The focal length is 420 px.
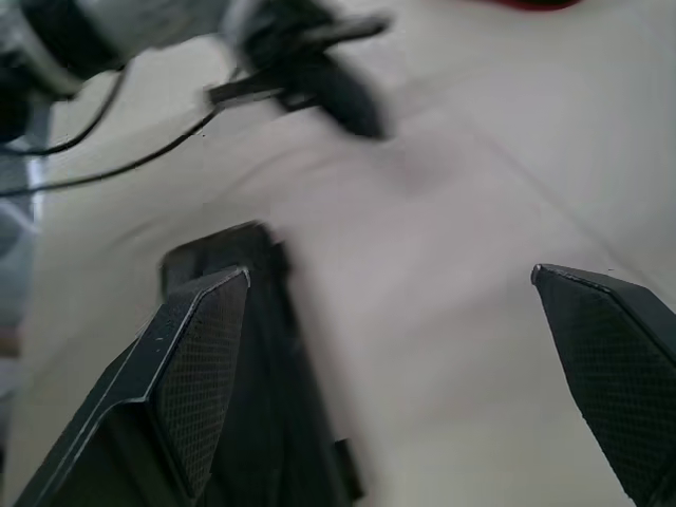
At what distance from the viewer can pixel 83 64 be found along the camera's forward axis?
0.269 m

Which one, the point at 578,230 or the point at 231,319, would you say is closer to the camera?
the point at 231,319

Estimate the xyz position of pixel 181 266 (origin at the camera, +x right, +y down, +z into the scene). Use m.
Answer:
(-0.110, 0.010, 0.302)

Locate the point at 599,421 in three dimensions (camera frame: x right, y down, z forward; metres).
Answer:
(0.050, 0.032, 0.077)

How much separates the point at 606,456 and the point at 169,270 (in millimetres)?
284

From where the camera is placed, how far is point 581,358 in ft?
0.272

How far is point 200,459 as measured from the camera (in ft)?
0.227

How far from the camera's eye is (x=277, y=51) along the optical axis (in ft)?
0.782

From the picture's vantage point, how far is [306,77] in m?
0.245

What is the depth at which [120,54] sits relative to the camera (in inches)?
10.68

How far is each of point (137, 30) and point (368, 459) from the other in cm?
28.9

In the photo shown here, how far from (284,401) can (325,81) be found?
18.6 centimetres

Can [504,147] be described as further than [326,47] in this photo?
Yes

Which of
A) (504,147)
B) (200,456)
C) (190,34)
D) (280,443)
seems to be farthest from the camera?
(504,147)

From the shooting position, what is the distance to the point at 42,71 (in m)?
0.259

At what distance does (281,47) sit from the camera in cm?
23.8

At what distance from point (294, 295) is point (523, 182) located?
195mm

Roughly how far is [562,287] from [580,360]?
1.6 centimetres

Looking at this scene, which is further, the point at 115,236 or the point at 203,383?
the point at 115,236

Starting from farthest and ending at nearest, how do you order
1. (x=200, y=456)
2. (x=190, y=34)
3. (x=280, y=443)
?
(x=190, y=34), (x=280, y=443), (x=200, y=456)

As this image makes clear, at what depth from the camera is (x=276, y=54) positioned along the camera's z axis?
239mm

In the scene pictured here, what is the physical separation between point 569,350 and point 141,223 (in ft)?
1.159

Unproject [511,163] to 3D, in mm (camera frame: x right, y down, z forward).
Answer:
(144, -73, 333)
